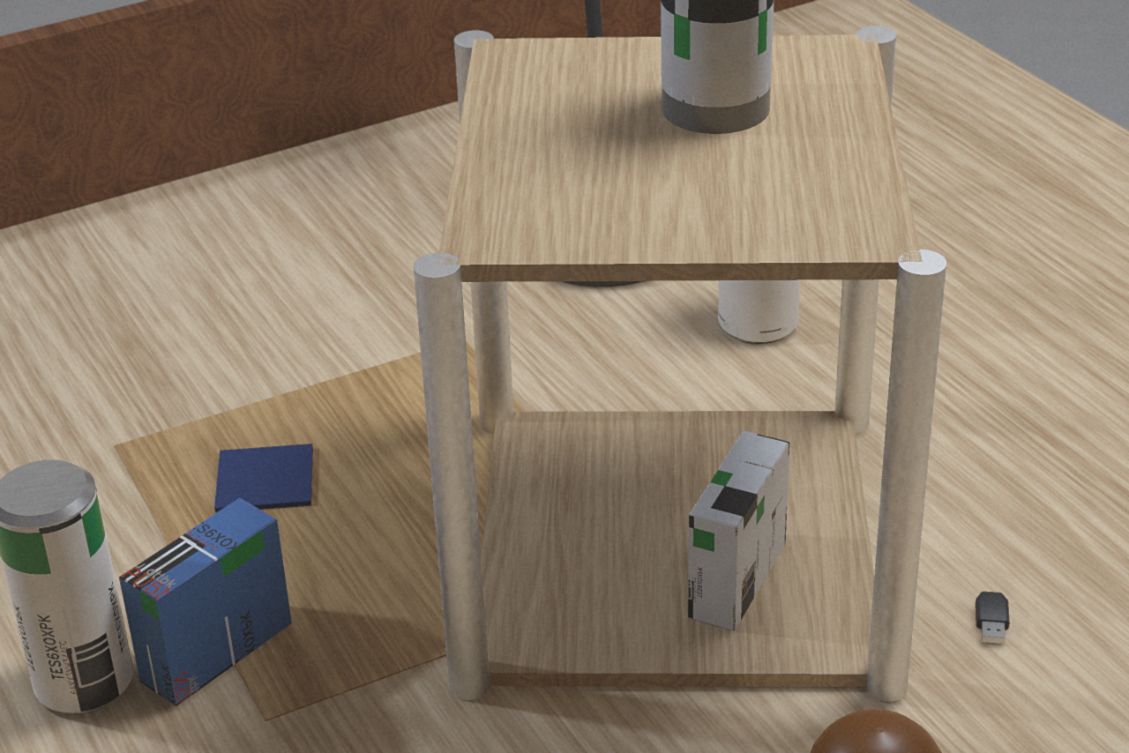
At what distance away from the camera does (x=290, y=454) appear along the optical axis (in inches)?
48.98

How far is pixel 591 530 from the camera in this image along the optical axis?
1168 mm

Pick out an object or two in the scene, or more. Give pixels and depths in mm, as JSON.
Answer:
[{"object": "plug", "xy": [992, 616], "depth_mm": 1102}, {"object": "box", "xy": [737, 530], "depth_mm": 1054}]

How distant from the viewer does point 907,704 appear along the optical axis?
3.480 feet

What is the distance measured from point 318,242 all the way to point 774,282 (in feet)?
1.140

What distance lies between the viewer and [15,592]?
1.028 m

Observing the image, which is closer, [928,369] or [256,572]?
[928,369]

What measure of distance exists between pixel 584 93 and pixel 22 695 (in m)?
0.436

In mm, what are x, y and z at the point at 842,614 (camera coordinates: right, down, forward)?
(151, 129, 1103)

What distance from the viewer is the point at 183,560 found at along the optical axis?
1054 mm

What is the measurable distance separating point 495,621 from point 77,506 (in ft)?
0.778

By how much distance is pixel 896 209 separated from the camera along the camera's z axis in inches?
37.67

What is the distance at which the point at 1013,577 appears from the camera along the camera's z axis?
3.737 ft

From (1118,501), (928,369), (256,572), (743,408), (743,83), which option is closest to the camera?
(928,369)

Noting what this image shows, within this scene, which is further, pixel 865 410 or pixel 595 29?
pixel 595 29

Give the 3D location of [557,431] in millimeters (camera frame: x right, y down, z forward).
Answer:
(-4, 34, 1246)

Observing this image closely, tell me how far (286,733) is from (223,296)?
42.9 centimetres

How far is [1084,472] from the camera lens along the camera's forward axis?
1215 millimetres
